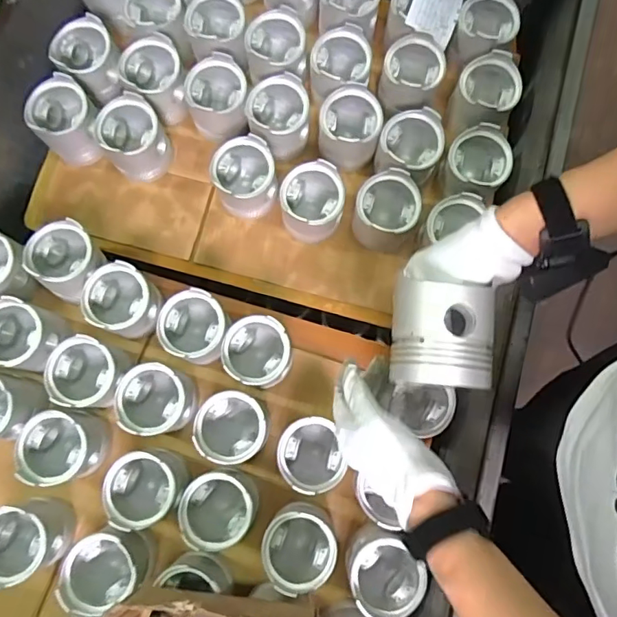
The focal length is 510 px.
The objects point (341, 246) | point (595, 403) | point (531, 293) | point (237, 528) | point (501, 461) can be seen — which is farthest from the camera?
point (341, 246)

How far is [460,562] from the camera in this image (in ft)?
1.135

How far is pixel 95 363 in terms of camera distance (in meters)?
0.681

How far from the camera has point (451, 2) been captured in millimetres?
704

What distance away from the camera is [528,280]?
17.57 inches

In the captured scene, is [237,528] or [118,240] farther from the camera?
[118,240]

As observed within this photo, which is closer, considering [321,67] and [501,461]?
[501,461]

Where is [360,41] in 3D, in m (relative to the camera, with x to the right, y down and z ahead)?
(0.071, -0.367, 0.702)

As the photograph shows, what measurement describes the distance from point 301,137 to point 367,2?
0.686 ft

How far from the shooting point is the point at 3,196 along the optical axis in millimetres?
724

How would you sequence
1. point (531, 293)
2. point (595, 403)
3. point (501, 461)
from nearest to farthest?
point (595, 403) → point (531, 293) → point (501, 461)

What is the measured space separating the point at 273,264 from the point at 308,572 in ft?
1.319

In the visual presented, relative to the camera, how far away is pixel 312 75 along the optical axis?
729 mm

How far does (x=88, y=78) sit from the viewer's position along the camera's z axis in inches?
28.34

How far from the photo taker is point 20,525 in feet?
2.055

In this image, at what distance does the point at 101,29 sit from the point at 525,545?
845 millimetres

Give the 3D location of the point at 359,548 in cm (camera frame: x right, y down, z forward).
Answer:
(5.9, 27.8, 59.1)

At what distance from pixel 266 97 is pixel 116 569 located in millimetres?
633

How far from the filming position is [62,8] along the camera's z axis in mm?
733

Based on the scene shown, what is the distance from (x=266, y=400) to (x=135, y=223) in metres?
0.318

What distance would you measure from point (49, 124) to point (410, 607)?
771 millimetres

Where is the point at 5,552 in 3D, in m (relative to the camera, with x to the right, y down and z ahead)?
(-0.363, 0.292, 0.611)
